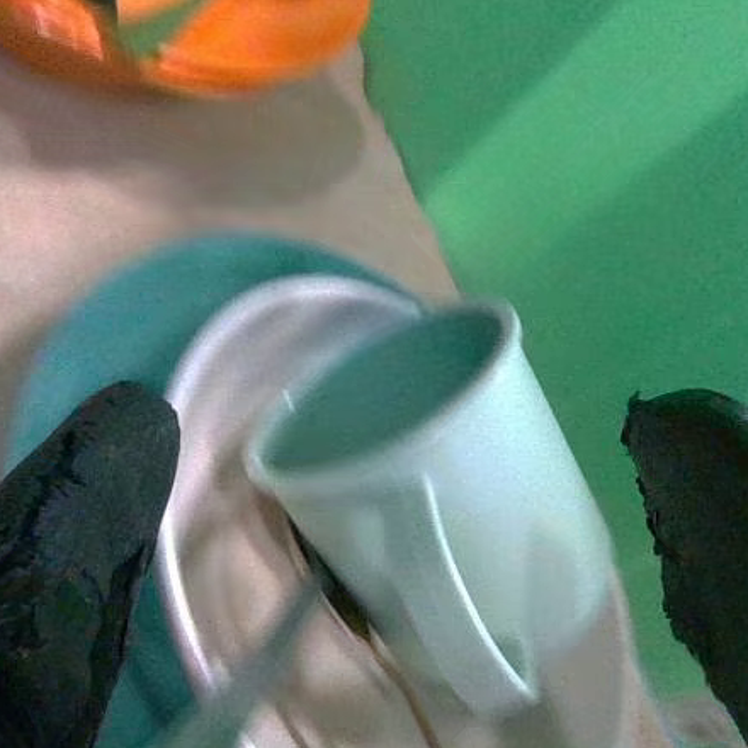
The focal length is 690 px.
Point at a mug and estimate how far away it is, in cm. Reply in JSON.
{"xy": [419, 463], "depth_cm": 14.2}
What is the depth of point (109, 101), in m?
0.272
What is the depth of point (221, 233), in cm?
27.5
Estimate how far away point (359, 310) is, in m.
0.203
